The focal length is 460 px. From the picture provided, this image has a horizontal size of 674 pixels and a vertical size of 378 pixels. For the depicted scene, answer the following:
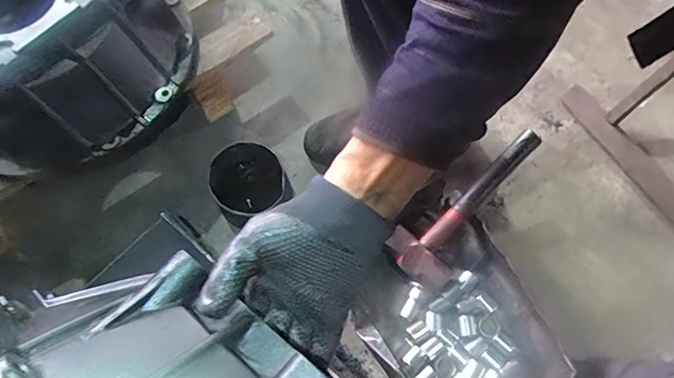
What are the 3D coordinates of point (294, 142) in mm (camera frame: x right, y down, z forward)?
(-69, -75, 744)

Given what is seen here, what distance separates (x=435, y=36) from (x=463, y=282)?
1.318 feet

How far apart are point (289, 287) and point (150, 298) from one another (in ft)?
0.321

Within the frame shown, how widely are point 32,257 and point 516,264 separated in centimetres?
70.0

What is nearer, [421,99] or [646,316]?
[421,99]

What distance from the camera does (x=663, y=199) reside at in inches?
26.75

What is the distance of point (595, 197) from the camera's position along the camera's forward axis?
693 mm

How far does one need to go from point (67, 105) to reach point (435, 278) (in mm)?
536

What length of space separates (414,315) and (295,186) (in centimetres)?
26.6

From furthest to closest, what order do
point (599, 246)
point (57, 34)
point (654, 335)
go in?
1. point (599, 246)
2. point (654, 335)
3. point (57, 34)

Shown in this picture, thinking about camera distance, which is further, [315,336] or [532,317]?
[532,317]

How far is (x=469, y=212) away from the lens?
62.2 cm

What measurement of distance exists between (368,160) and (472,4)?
0.397ft

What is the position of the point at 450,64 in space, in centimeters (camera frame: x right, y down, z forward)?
(7.5, -8.3, 30.4)

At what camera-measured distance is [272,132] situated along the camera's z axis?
757mm

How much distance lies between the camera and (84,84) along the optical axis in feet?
1.968

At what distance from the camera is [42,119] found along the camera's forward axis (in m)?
0.600

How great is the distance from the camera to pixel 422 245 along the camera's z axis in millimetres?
616

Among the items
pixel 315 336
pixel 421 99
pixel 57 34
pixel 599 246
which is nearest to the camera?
pixel 421 99

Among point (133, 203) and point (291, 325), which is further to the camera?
point (133, 203)

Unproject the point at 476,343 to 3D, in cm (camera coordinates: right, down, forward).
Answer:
(17.8, 19.8, 58.6)

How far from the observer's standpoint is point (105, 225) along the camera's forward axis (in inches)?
27.61

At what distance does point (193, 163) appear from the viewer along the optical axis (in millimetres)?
728
